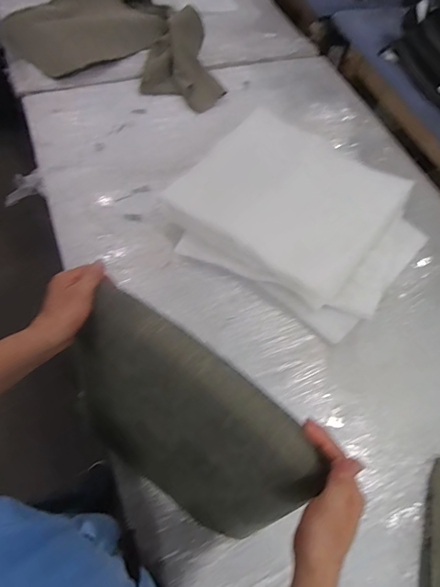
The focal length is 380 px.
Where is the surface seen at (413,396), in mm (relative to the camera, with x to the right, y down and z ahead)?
(458, 244, 902)

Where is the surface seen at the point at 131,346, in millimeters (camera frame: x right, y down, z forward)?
(-117, 70, 503)

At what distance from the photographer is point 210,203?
1.077m

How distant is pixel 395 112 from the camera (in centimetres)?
148.6

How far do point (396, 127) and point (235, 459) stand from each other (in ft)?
7.641

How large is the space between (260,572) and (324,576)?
39.8cm

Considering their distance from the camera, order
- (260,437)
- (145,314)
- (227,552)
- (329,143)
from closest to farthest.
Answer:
1. (260,437)
2. (145,314)
3. (227,552)
4. (329,143)

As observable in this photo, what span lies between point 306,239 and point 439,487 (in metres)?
0.643

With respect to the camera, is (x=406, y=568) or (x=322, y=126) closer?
(x=406, y=568)

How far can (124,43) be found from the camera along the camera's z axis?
1.442 m

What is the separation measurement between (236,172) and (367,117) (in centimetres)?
67.3

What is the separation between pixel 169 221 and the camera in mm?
1064

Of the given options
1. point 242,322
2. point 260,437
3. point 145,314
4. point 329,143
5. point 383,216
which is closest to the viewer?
point 260,437

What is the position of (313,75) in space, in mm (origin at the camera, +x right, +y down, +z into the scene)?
(372, -867, 1513)

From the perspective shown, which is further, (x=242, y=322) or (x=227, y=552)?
(x=242, y=322)

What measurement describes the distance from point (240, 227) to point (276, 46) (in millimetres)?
991

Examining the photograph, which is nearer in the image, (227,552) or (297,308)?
(227,552)

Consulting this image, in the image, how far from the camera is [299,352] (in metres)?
0.930

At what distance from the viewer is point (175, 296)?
975 millimetres

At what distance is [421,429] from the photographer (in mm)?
865

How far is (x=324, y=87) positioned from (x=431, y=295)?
0.938m

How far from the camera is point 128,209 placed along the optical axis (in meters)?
1.102

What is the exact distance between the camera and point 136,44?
4.782ft
